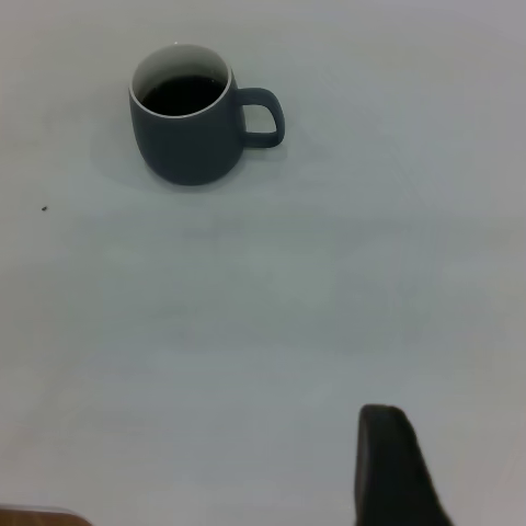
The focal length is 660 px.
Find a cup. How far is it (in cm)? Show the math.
Pixel: (191, 148)
Opposite edges: (163, 48), (233, 167)
Size in pixels = sqrt((233 - 163)^2 + (167 - 48)^2) = 138 px
Real size: about 11.4 cm
Depth = focal length * real size / size in pixels = 660 * 11.4 / 138 = 54.5 cm
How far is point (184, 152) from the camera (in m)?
0.538
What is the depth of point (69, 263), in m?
0.543
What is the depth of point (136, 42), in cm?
66.3
